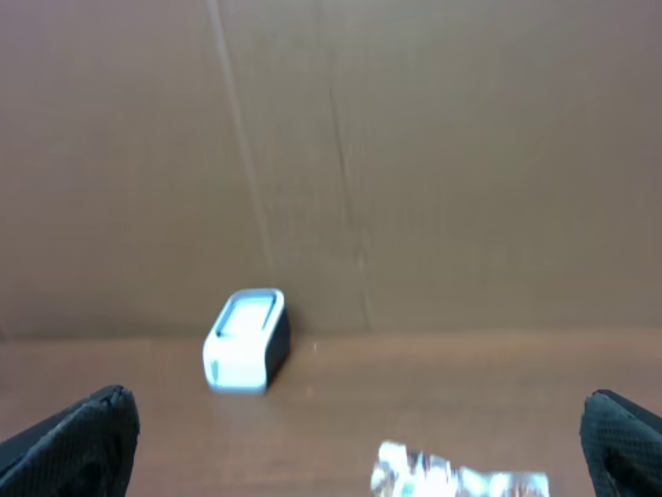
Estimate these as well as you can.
In camera coordinates, the surface at column 643, row 435 has a depth of 71 mm.
In camera coordinates, the surface at column 0, row 262 has a depth of 872 mm.
In camera coordinates, the surface at column 50, row 432 has a depth of 76 mm.
In camera coordinates, the surface at column 98, row 72 has a depth of 665 mm.
In camera coordinates, the surface at column 101, row 213 has a depth of 758 mm.
In camera coordinates, the surface at column 126, row 90 has a depth of 661 mm.
The surface at column 84, row 254 sits 802 mm from the camera.
The surface at column 0, row 262 and the surface at column 50, row 432 are 972 mm apart.
